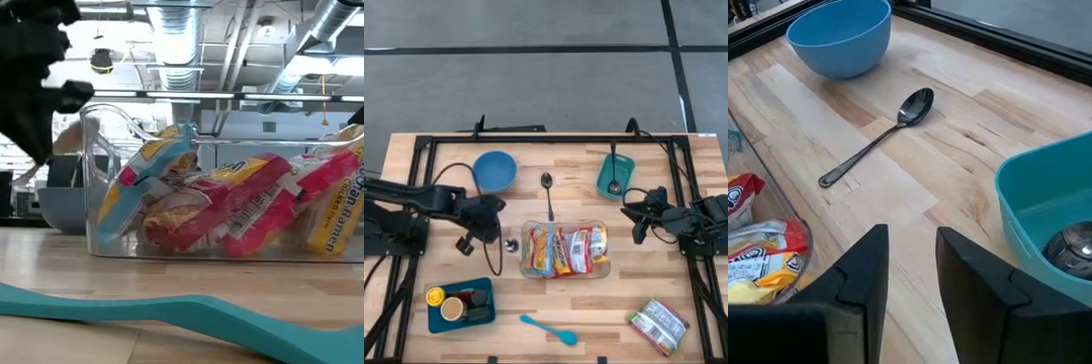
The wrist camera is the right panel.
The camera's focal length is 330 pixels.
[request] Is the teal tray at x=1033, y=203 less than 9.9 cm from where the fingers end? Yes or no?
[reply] No.
